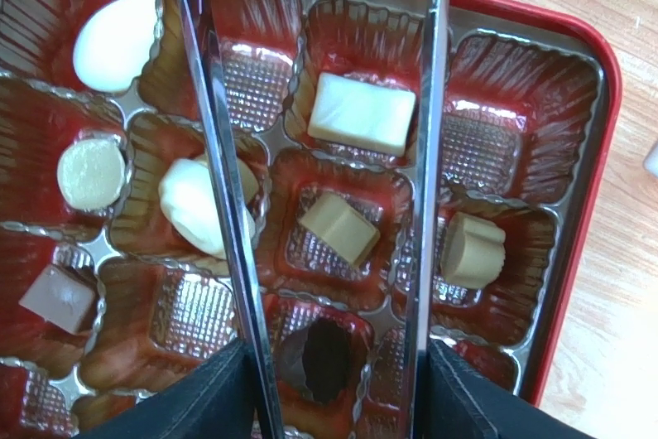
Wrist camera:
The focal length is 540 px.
(1) Turning the picture 90 degrees clockwise into portrait, which half would hold the brown square, the top or bottom?
Solution: Top.
(2) To move the box at pixel [572, 245] farther from the frame's centre, would a left or right pan of the camera help?
Solution: Left.
